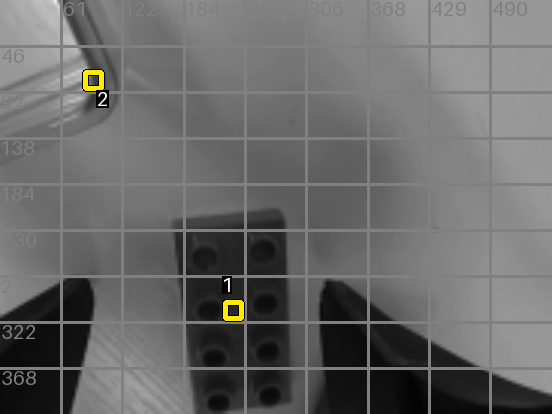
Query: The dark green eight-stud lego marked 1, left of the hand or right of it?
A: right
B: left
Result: A
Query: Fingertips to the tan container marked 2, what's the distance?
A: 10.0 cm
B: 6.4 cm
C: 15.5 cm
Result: B
